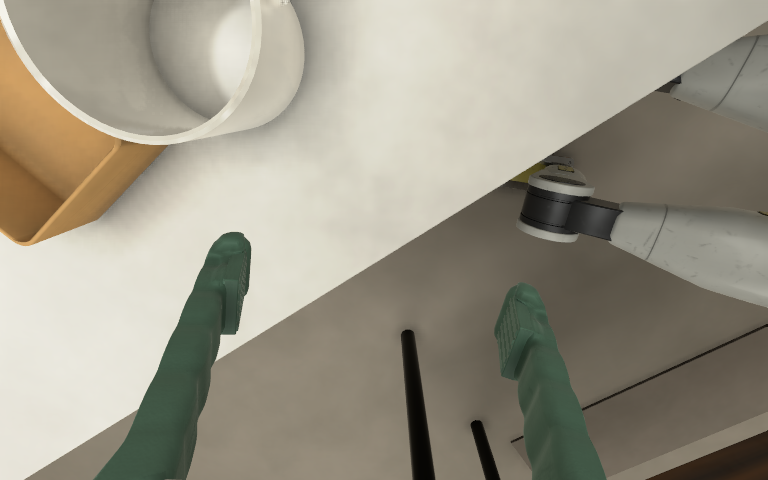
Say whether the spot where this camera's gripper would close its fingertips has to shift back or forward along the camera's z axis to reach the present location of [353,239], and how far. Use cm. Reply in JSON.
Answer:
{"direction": "forward", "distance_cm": 11.3}

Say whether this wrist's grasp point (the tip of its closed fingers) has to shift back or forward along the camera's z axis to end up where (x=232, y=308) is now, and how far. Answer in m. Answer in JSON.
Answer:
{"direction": "back", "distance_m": 0.041}

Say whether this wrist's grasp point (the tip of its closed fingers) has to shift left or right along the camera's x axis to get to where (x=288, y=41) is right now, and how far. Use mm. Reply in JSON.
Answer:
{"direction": "left", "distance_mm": 50}

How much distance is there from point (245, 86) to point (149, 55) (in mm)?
132

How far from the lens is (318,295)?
0.31 meters

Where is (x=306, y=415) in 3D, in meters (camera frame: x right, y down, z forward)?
(-0.298, 0.675, 1.338)

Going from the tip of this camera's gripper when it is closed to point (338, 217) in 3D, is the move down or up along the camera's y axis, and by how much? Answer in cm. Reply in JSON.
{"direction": "up", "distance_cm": 4.1}

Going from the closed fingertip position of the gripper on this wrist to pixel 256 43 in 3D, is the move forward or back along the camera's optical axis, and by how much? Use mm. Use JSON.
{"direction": "back", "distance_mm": 26}

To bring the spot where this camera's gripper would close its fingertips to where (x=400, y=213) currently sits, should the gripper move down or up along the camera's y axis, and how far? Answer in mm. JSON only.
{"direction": "up", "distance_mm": 44}

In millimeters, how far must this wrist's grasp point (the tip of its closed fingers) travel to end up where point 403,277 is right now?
966

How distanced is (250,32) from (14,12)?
0.376ft

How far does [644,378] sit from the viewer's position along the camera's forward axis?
1.28m

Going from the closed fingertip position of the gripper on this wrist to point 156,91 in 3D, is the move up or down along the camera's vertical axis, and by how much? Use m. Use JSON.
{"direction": "up", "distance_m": 0.119}

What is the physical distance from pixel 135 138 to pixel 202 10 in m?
0.12

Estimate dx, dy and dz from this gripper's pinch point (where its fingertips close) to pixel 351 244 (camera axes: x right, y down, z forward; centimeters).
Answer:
(-2.4, -1.9, 11.4)

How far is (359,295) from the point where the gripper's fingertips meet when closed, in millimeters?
998

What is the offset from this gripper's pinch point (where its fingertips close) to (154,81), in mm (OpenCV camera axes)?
(-148, -127, 53)

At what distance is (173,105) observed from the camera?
0.23 meters

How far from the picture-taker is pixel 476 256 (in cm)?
110.9

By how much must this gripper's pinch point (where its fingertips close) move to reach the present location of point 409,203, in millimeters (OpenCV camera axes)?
(23, -52, 102)
